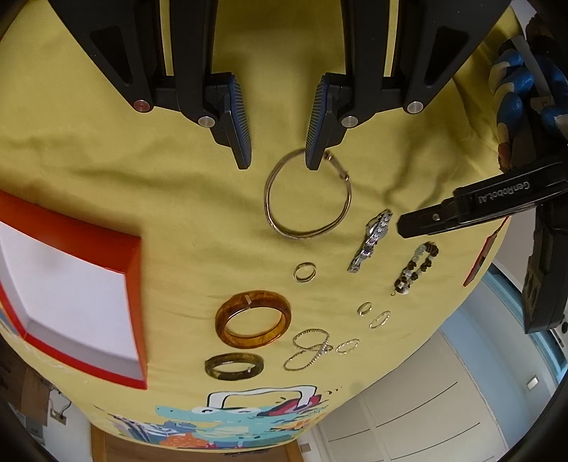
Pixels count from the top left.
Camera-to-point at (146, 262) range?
Roughly 14.0 cm
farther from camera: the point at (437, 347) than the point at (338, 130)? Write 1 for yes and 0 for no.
1
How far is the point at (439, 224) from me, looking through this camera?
Roughly 12.3 cm
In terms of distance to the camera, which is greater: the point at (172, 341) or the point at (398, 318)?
The point at (398, 318)
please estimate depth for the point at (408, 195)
Roughly 18.1 cm
